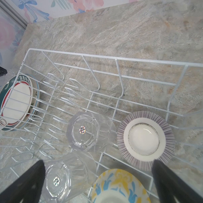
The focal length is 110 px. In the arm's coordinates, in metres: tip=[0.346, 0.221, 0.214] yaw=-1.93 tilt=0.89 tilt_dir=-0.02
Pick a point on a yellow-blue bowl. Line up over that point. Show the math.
Yellow-blue bowl: at (118, 186)
Spot straight below the gripper: (125, 155)
Error right in the image ~ -0.016 m
Error up in the image ~ -0.049 m
Image right, in the arm's axes = (cos(yaw), sin(yaw)) = (cos(-1.93), sin(-1.93)) = (-0.352, -0.936)
Image up, in the arm's axes = (-sin(yaw), cos(yaw)) = (0.936, -0.352)
Move = error right * image right + error up * image up = -0.016 * (-0.352, -0.936) + (-0.049) * (0.936, -0.352) = (-0.040, 0.032) m
Target = tip + move = (0.346, 0.221) + (-0.040, 0.032) = (0.306, 0.253) m
Length of the move = sqrt((-0.040)**2 + 0.032**2) = 0.051 m
Lined up before the move (within 0.02 m)? 0.051 >= 0.02, so no
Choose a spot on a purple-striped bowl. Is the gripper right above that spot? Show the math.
Purple-striped bowl: at (145, 139)
Spot straight below the gripper: (125, 155)
Error right in the image ~ 0.039 m
Error up in the image ~ 0.025 m
Image right, in the arm's axes = (cos(yaw), sin(yaw)) = (cos(-1.93), sin(-1.93)) = (-0.352, -0.936)
Image up, in the arm's axes = (-sin(yaw), cos(yaw)) = (0.936, -0.352)
Move = error right * image right + error up * image up = 0.039 * (-0.352, -0.936) + 0.025 * (0.936, -0.352) = (0.010, -0.045) m
Target = tip + move = (0.346, 0.221) + (0.010, -0.045) = (0.356, 0.176) m
Length of the move = sqrt(0.010**2 + (-0.045)**2) = 0.046 m
Lined up (within 0.02 m)? 0.046 >= 0.02, so no
